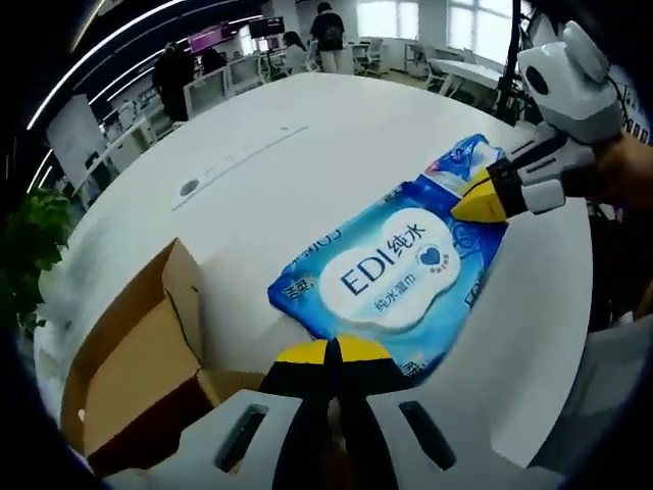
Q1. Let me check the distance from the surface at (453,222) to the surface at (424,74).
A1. 484.0 cm

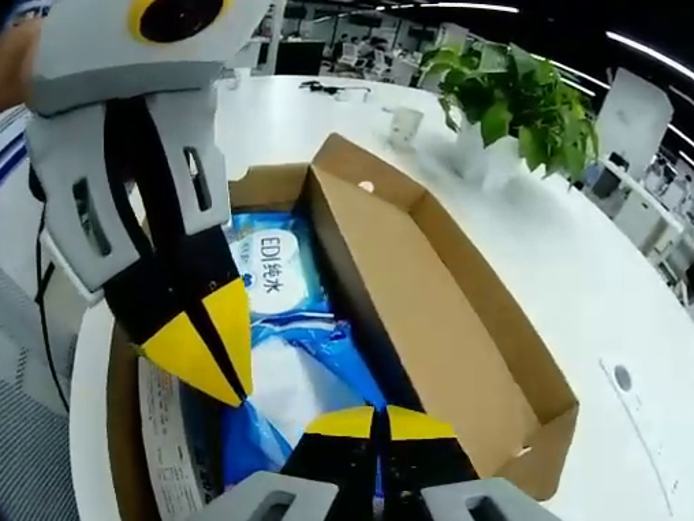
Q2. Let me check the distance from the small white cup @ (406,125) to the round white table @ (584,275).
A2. 46.6 cm

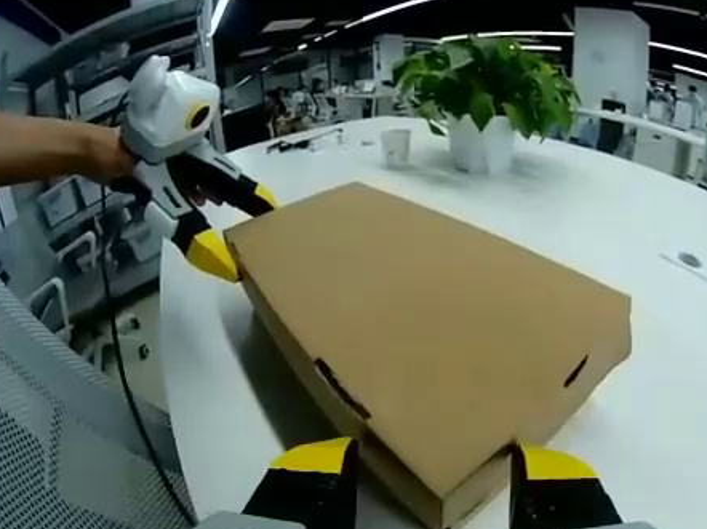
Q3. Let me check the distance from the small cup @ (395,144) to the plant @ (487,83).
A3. 25.8 cm

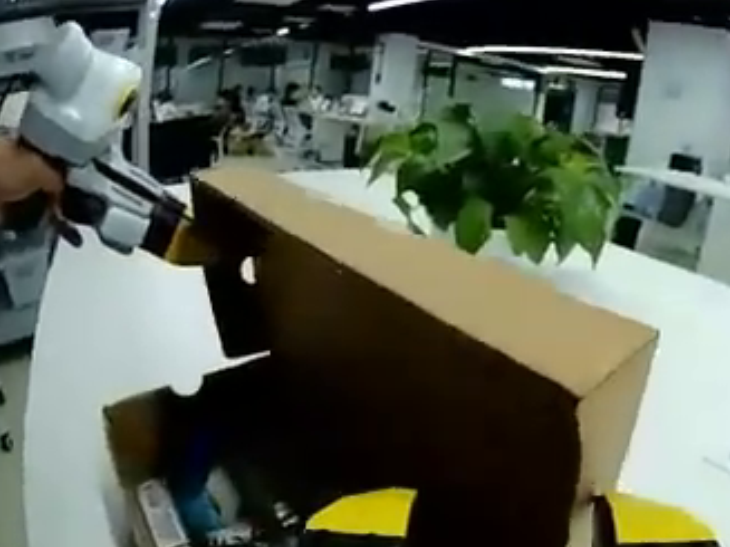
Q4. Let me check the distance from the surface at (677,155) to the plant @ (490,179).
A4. 499.5 cm

